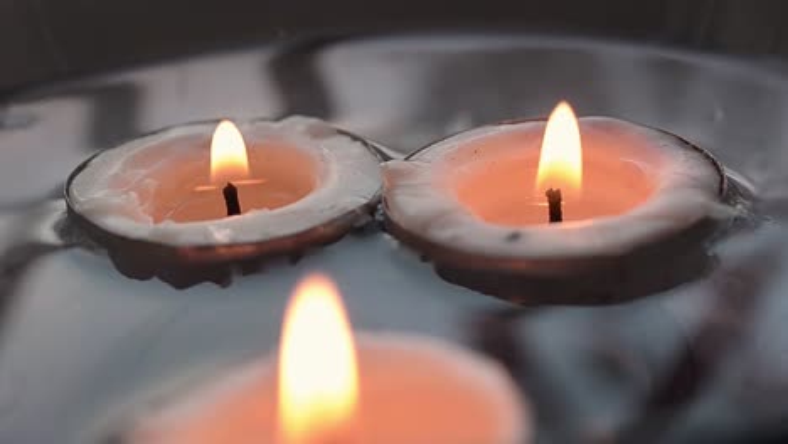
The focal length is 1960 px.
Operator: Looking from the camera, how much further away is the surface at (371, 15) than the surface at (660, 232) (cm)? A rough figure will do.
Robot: 7 cm
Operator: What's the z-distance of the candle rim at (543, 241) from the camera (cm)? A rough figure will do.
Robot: 21 cm
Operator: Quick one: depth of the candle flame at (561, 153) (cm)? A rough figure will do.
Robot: 22 cm
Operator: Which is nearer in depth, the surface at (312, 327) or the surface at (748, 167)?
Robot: the surface at (312, 327)
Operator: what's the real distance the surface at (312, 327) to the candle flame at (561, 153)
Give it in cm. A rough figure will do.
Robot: 5 cm
